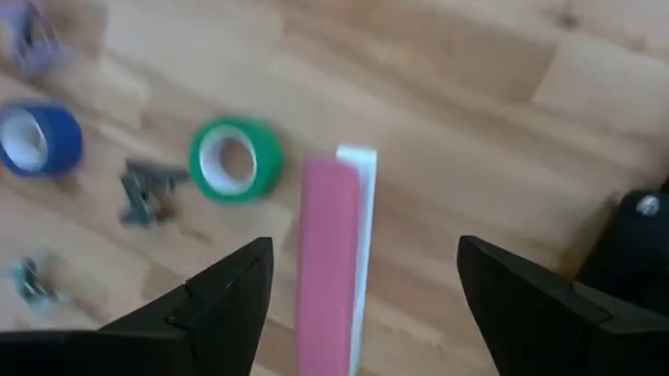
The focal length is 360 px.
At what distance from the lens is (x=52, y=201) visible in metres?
0.32

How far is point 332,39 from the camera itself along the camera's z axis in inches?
9.49

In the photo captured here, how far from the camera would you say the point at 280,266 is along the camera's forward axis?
0.905 feet

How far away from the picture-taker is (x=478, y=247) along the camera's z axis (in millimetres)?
95

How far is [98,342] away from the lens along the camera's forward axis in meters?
0.04

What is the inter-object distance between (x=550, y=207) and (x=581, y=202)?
0.70 inches

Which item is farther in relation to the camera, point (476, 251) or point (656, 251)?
point (656, 251)

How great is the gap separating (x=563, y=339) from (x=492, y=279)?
23 millimetres

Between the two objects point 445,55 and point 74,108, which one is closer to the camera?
point 445,55

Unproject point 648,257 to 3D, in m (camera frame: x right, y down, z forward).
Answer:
(0.173, 0.038, 0.195)

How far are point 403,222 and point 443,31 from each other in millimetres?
126

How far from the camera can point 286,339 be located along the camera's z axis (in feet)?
0.94

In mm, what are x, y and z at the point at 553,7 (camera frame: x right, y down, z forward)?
(129, -107, 209)

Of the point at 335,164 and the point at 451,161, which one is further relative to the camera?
the point at 451,161

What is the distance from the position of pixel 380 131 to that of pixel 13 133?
289mm

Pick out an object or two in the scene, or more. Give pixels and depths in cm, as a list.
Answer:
- pink stapler (331,265): 18.8 cm

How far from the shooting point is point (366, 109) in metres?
0.24

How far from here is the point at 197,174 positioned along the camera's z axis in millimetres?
252
